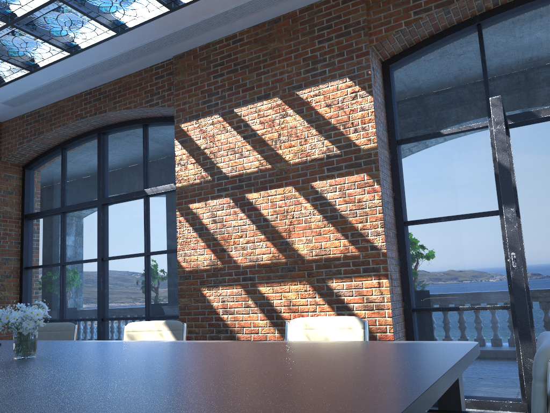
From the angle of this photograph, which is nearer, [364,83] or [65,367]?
[65,367]

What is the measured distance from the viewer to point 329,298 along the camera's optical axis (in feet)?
14.7

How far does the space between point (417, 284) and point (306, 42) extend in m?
2.66

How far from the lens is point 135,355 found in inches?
93.9

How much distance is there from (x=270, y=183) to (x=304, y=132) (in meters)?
0.63

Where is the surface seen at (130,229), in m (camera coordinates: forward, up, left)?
(6.53, -0.06, 1.98)

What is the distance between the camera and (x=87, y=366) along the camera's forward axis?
81.6 inches

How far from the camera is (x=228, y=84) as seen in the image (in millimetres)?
5321

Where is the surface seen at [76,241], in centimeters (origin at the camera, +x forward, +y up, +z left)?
(707, -24, 295)

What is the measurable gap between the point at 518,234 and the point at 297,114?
94.4 inches

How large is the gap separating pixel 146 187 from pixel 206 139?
1.49 meters

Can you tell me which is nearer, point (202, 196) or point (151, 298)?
point (202, 196)

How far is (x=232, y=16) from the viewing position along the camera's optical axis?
198 inches

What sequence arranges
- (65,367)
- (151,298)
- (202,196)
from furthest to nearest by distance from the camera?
(151,298), (202,196), (65,367)

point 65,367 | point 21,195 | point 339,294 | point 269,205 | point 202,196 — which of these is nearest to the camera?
point 65,367

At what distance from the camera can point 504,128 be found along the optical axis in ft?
11.6

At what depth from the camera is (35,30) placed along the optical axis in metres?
5.12

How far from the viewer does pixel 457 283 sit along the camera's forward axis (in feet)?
14.3

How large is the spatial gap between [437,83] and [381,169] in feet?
3.55

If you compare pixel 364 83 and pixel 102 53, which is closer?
pixel 364 83

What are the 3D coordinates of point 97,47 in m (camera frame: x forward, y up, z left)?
(5.49, 2.06, 2.05)

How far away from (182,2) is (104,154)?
2924 mm

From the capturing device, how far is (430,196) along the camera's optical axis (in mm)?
4570
